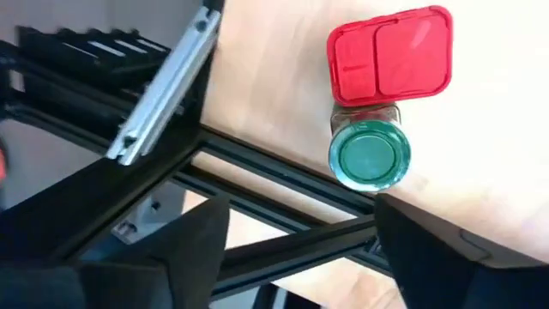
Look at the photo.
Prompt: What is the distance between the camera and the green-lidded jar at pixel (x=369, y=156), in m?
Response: about 0.151 m

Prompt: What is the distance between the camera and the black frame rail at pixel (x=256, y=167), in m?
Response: about 0.277 m

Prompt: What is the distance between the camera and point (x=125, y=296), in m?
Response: about 0.044 m

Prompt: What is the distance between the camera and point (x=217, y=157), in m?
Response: about 0.282 m

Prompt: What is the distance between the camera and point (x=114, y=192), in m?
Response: about 0.180 m

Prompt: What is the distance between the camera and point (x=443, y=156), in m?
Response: about 0.244 m

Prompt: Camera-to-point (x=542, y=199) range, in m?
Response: about 0.237 m

